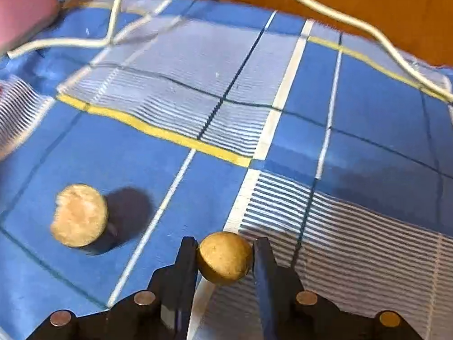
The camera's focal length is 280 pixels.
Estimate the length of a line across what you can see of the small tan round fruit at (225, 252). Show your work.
Real size ≈ 2.3 cm
Edge pixels: (225, 231), (225, 285)
Size in the image = 285 - 231 = 54 px
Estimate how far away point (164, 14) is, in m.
0.274
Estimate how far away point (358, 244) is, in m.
0.138
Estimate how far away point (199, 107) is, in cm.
19.2
